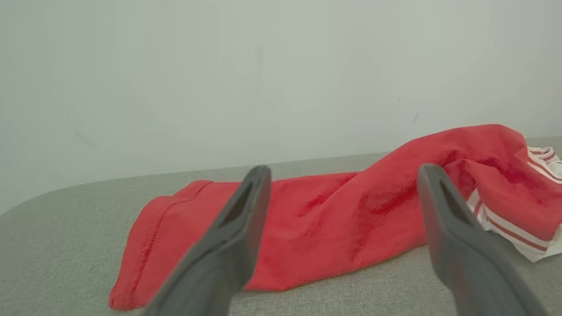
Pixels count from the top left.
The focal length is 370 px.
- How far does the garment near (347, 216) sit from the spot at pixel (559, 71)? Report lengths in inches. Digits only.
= 23.7
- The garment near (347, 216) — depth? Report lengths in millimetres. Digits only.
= 299
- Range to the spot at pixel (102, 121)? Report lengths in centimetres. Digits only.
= 68.6
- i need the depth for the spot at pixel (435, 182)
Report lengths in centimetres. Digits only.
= 9.5
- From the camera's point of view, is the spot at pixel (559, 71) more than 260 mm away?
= yes
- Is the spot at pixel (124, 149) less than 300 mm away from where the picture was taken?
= no
